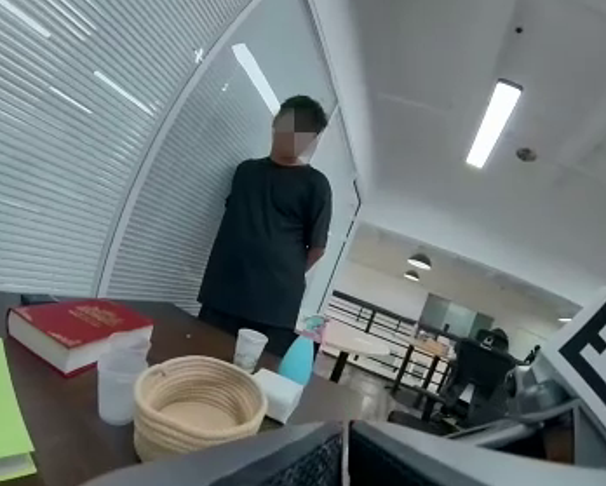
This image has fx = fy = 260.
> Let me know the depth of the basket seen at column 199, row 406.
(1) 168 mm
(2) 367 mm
2
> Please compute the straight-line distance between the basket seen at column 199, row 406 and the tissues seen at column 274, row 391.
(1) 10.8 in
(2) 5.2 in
2
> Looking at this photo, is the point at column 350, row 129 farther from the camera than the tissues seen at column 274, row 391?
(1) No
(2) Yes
2
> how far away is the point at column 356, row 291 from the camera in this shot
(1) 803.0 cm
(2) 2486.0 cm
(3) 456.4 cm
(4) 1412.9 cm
3
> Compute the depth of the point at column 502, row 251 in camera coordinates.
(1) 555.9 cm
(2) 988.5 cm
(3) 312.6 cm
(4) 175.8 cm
3
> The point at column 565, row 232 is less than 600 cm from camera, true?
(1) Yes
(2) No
1
